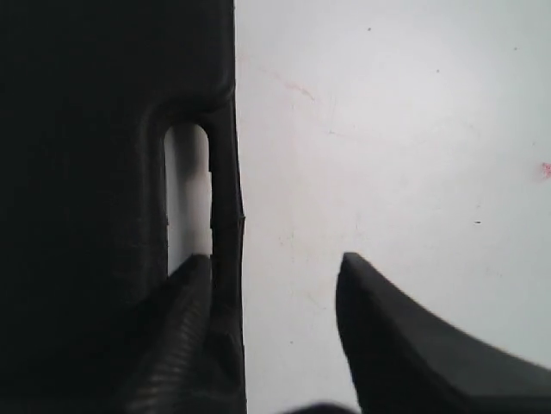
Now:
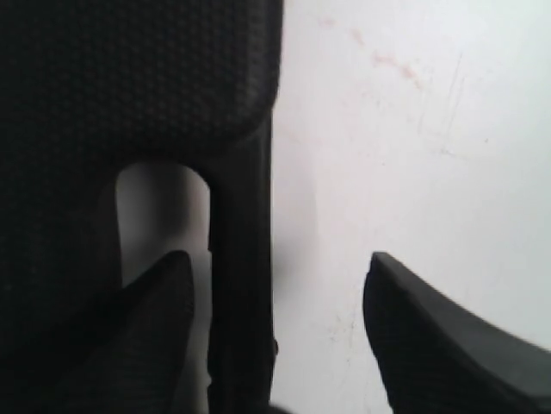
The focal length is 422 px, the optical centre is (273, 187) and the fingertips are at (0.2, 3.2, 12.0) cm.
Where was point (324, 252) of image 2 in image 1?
[270, 190]
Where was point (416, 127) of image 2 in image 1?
[314, 119]
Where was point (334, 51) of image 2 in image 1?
[266, 82]
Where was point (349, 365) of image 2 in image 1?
[293, 262]
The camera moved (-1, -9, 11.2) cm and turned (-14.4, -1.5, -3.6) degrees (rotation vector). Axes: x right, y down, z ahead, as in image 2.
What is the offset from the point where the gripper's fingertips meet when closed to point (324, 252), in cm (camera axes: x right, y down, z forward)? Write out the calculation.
Match in image 1: (270, 190)
Lens distortion: small
With the camera's turn undone = (270, 190) rotated by (14.4, 1.5, 3.6) degrees = (284, 82)
Disparity in y = 82 − 252 = -170 px
Pixels from centre = 82 − 187 = -105 px
Depth = (focal length × move down − pixels from centre × move ahead) / disparity = (422 × (-9) − (-105) × 11.2) / (-170) = (-3798 − (-1176)) / (-170) = -2622 / (-170) = 15.4 cm
Right of the camera = (x − centre x) × depth / focal length = (324 − 273) × 15.4 / 422 = 1.9 cm
Down from the camera = (y − centre y) × depth / focal length = (252 − 187) × 15.4 / 422 = 2.4 cm
Offset = (right, down, depth) − fingertips = (1.9, 2.4, 15.4) − (0.2, 3.2, 12.0) = (1.7, -0.8, 3.4) cm
Between the fingers? no
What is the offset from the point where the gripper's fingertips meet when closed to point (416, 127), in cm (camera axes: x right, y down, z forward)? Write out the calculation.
Match in image 1: (314, 119)
Lens distortion: small
With the camera's turn undone = (314, 119) rotated by (14.4, 1.5, 3.6) degrees = (337, 6)
Disparity in y = 6 − 127 = -121 px
Pixels from centre = 6 − 187 = -181 px
Depth = (focal length × move down − pixels from centre × move ahead) / disparity = (422 × (-9) − (-181) × 11.2) / (-121) = (-3798 − (-2027.2)) / (-121) = -1770.8 / (-121) = 14.6 cm
Right of the camera = (x − centre x) × depth / focal length = (416 − 273) × 14.6 / 422 = 4.9 cm
Down from the camera = (y − centre y) × depth / focal length = (127 − 187) × 14.6 / 422 = -2.1 cm
Offset = (right, down, depth) − fingertips = (4.9, -2.1, 14.6) − (0.2, 3.2, 12.0) = (4.7, -5.3, 2.6) cm
Between the fingers? no
